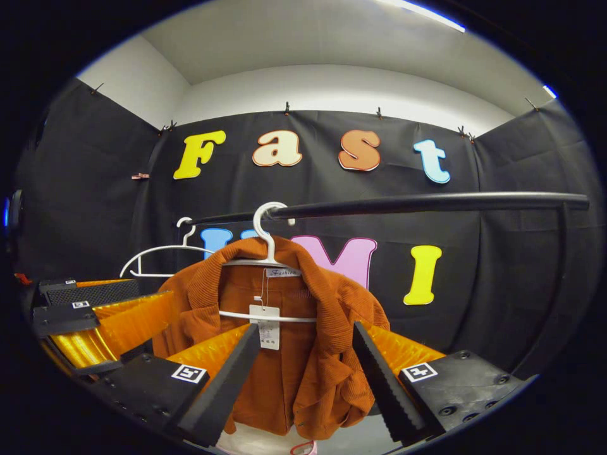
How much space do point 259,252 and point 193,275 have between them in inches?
4.19

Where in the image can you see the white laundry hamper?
[243,444]

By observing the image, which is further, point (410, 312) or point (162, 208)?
point (162, 208)

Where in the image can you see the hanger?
(260,232)

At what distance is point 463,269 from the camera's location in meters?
0.68

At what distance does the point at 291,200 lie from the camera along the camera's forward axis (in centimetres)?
80.5

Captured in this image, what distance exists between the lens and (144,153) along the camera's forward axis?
33.03 inches

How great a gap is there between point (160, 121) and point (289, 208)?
1895 millimetres

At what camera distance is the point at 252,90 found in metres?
1.38

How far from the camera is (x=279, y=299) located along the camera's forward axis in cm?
28.2

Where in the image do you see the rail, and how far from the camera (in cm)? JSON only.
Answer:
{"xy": [436, 202], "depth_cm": 14.6}

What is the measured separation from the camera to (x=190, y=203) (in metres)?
0.84

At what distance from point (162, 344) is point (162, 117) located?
6.449 feet

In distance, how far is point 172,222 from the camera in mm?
837

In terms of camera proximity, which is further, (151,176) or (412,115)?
(412,115)

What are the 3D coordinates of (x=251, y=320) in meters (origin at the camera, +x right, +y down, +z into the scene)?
(-0.081, 0.163, 0.275)

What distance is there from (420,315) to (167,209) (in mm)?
1305

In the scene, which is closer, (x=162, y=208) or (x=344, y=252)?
(x=344, y=252)

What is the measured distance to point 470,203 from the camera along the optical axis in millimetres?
127

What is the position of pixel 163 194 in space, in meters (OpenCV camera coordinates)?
(-0.732, -0.199, 0.862)
